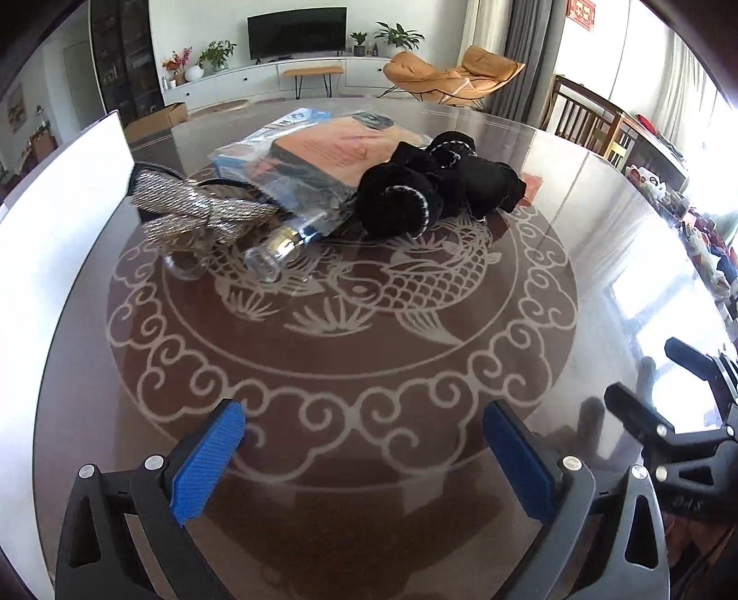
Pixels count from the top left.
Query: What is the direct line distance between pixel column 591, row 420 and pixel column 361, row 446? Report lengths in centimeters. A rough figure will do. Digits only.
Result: 13
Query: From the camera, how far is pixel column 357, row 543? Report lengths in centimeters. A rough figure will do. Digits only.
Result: 9
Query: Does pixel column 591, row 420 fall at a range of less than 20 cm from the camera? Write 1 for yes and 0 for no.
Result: 1
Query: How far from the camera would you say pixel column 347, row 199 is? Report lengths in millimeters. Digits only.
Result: 160
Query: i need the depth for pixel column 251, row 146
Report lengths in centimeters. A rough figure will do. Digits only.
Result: 21
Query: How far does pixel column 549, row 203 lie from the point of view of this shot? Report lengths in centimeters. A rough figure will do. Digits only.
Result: 23
